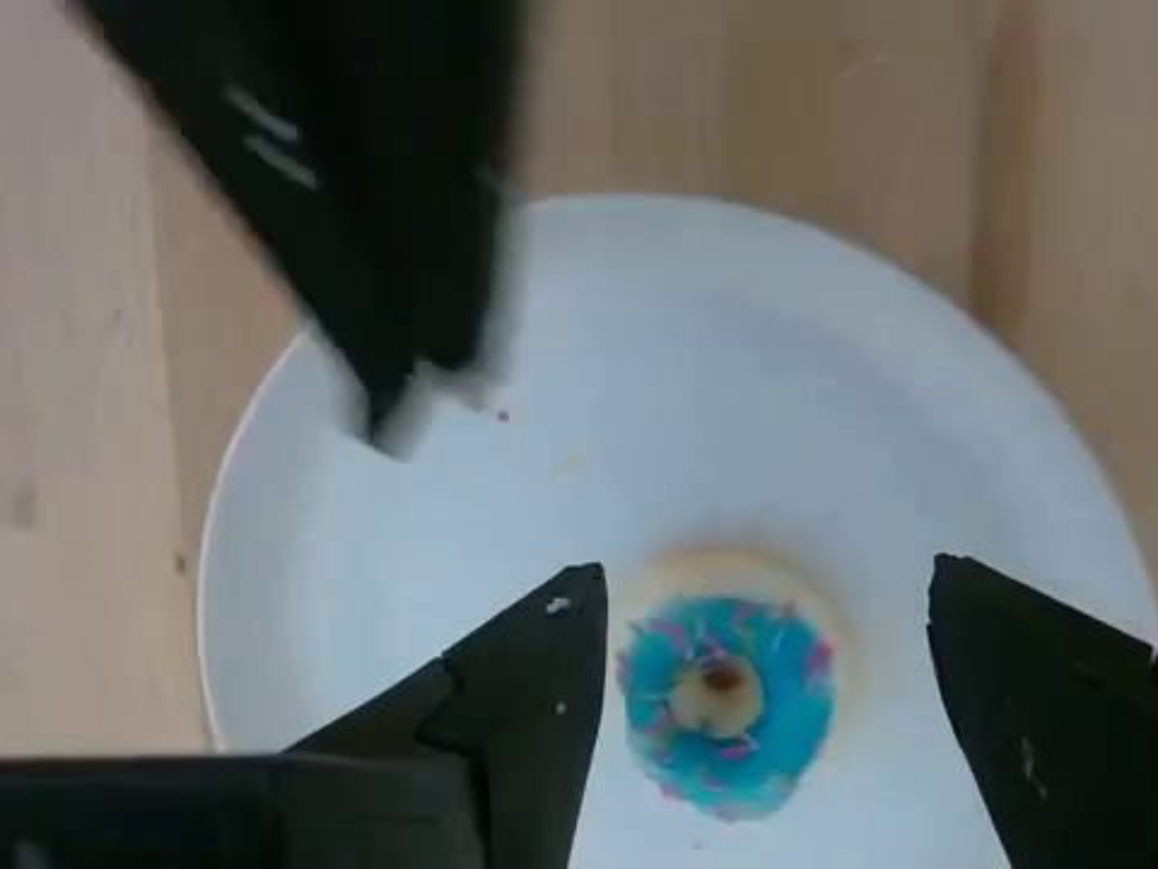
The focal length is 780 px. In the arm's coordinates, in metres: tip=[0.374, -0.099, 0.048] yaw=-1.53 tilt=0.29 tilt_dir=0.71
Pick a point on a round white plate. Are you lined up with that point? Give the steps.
Round white plate: at (879, 413)
Spot straight below the gripper: (785, 509)
Gap right in the image ≈ 0.018 m
Gap up in the image ≈ 0.020 m
Image right, in the arm's axes = (cos(yaw), sin(yaw)) = (cos(-1.53), sin(-1.53)) = (0.041, -0.999)
Image up, in the arm's axes = (-sin(yaw), cos(yaw)) = (0.999, 0.041)
Move = gap right · image right + gap up · image up = 0.018 · (0.041, -0.999) + 0.020 · (0.999, 0.041) = (0.021, -0.017) m
New position = tip + move = (0.374, -0.099) + (0.021, -0.017) = (0.395, -0.116) m
Distance to move = √(0.021² + (-0.017)²) = 0.027 m
Lined up (within 0.02 m)? 0.027 ≥ 0.02, so no
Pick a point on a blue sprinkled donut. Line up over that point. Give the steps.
Blue sprinkled donut: at (722, 703)
Spot straight below the gripper: (785, 509)
Gap right in the image ≈ -0.012 m
Gap up in the image ≈ -0.039 m
Image right, in the arm's axes = (cos(yaw), sin(yaw)) = (cos(-1.53), sin(-1.53)) = (0.041, -0.999)
Image up, in the arm's axes = (-sin(yaw), cos(yaw)) = (0.999, 0.041)
Move = gap right · image right + gap up · image up = -0.012 · (0.041, -0.999) + (-0.039) · (0.999, 0.041) = (-0.039, 0.010) m
New position = tip + move = (0.374, -0.099) + (-0.039, 0.010) = (0.335, -0.089) m
Distance to move = √((-0.039)² + 0.010²) = 0.040 m
Lined up to begin with (within 0.02 m)? 0.040 ≥ 0.02, so no
